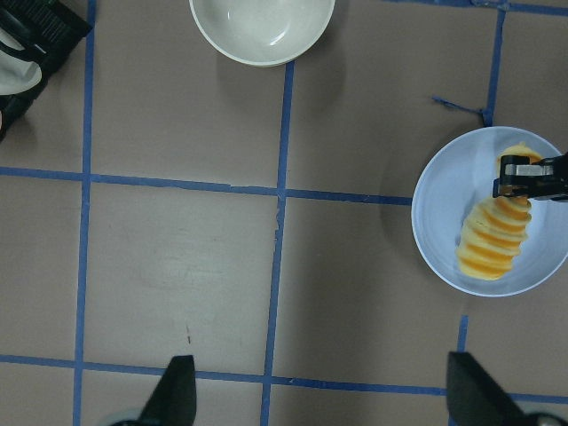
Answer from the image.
**Question:** Tell me the distance between the surface at column 200, row 209 and the surface at column 107, row 130. In cm, please.
**Answer:** 14.3 centimetres

**Question:** Is it the surface at column 549, row 171 or the surface at column 107, row 130 that's closer to the camera?
**Answer:** the surface at column 549, row 171

**Question:** The surface at column 447, row 368 and the surface at column 200, row 209: which of them is farther from the lens?
**Answer:** the surface at column 200, row 209

**Question:** 100 centimetres — is the surface at column 353, row 183 closer than that to the camera?
**Answer:** yes

